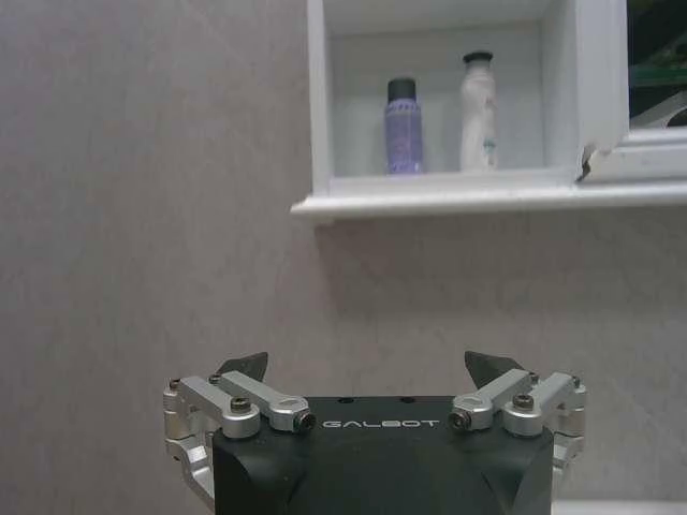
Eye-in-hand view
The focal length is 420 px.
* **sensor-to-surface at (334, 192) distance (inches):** 18.0
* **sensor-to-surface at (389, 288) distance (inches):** 21.6
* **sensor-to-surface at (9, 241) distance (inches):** 23.8
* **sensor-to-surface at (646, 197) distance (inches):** 16.3
